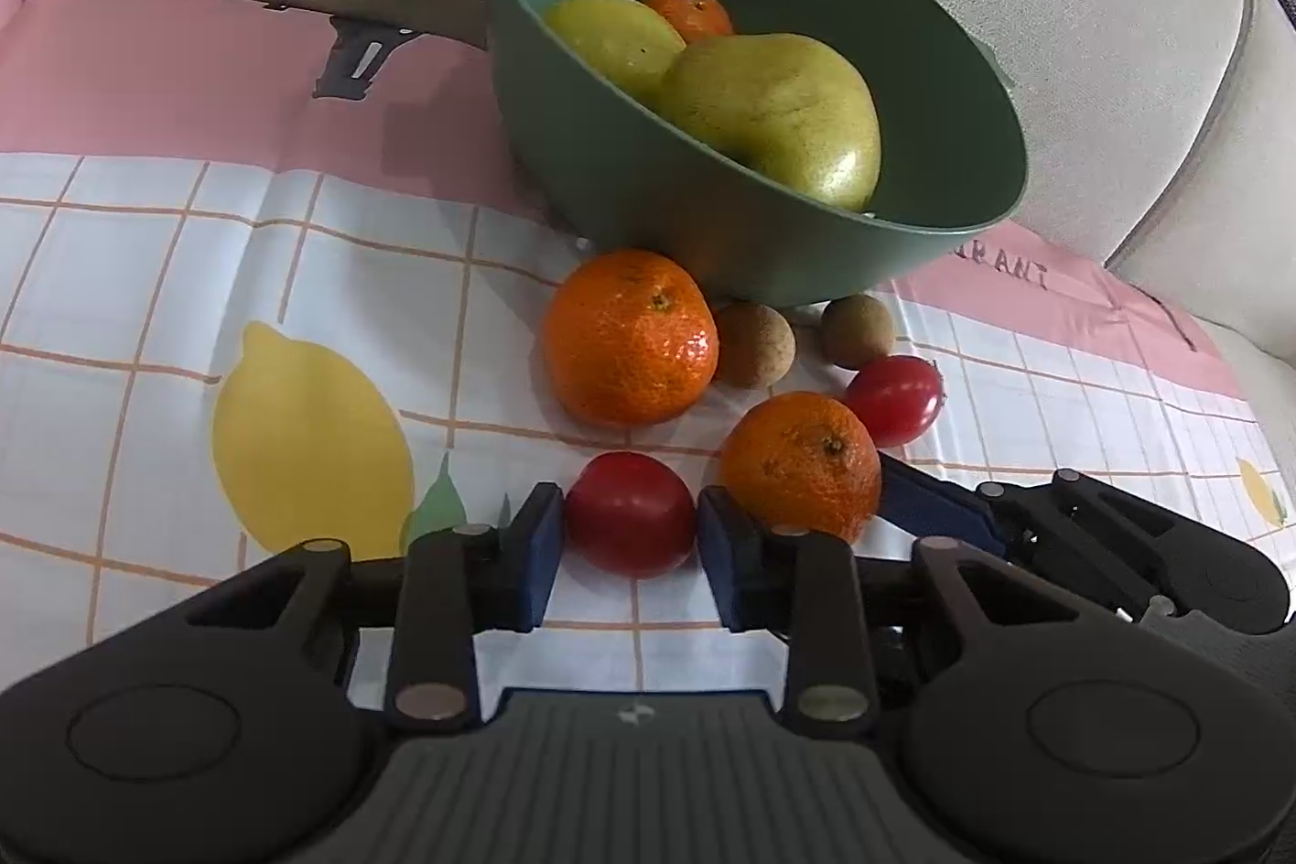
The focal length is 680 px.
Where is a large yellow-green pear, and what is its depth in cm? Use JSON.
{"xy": [785, 108], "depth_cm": 15.2}
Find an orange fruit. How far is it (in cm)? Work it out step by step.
Position in the image: (628, 335)
Endpoints: (612, 253), (646, 423)
Size in the image = sqrt((646 - 612)^2 + (423 - 253)^2) = 173 px
Actual size: about 4.4 cm
Depth = focal length * actual size / size in the image = 680 * 4.4 / 173 = 17.3 cm
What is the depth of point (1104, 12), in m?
0.304
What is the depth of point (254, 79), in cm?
20.4
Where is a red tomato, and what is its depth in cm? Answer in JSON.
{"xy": [897, 396], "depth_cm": 20.0}
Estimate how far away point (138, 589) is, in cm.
11.5
